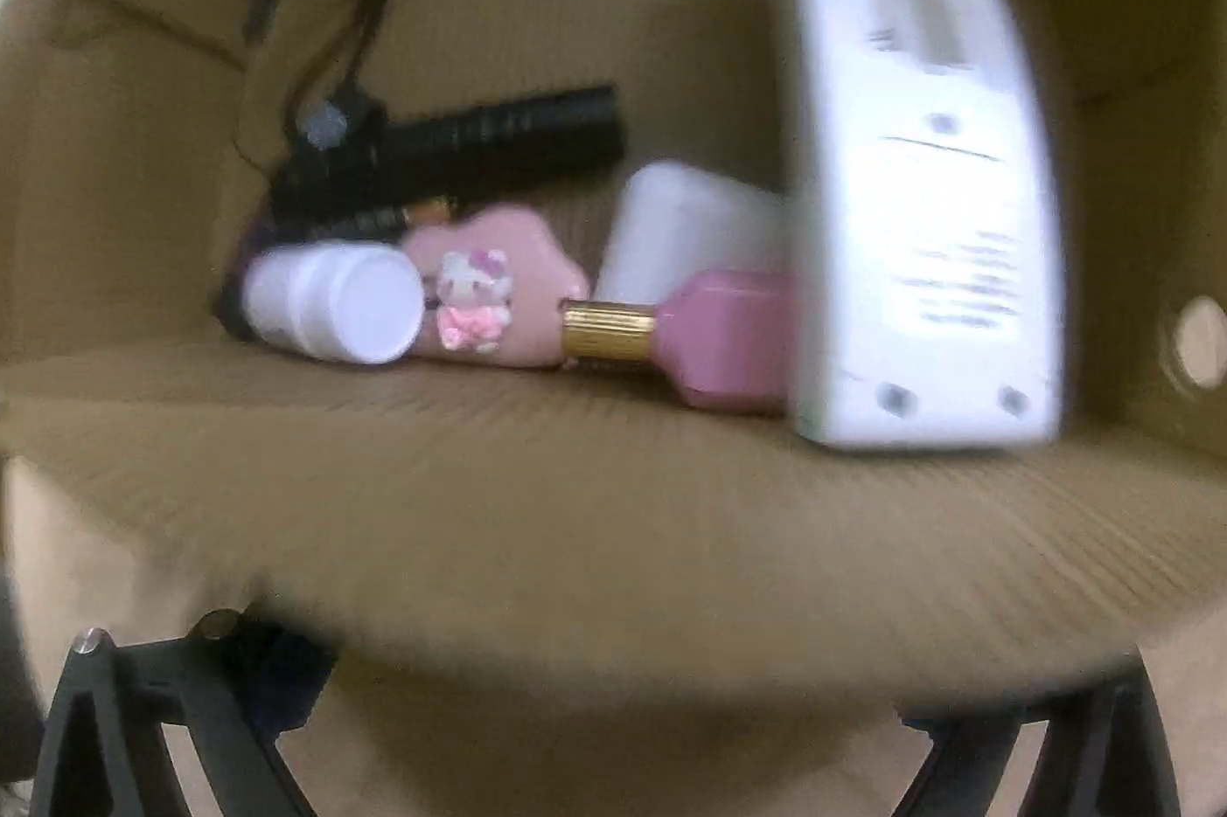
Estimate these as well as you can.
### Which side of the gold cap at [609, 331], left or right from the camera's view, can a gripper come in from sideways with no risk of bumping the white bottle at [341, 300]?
right

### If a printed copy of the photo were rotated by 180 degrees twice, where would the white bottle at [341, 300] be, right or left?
left

